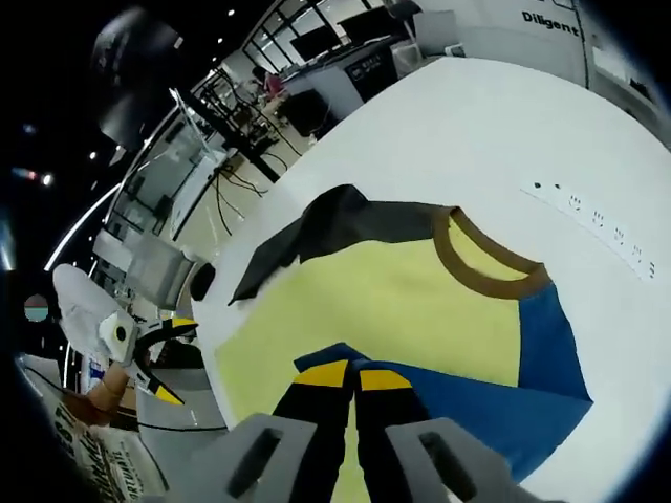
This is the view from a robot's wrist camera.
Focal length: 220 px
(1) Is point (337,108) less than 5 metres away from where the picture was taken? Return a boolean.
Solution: true
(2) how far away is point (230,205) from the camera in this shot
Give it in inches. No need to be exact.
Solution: 104 inches
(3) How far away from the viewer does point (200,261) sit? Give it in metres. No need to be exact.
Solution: 1.16 metres
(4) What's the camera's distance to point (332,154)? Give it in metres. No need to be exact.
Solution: 0.43 metres
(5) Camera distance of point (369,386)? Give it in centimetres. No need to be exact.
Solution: 8 centimetres
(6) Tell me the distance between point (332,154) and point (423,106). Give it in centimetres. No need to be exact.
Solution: 24 centimetres
